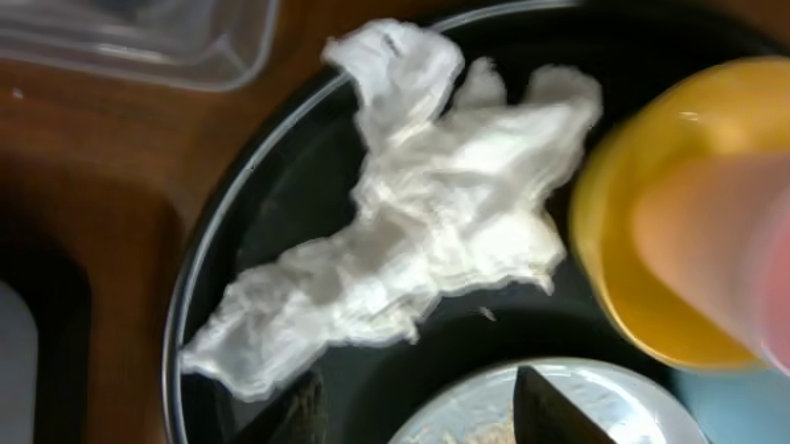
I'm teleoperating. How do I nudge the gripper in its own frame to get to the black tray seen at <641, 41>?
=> Shift 0.098m to the right, 0.068m up and 0.140m forward.
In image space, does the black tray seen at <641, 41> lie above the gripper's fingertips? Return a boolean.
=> True.
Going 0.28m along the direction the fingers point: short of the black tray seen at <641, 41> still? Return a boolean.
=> False
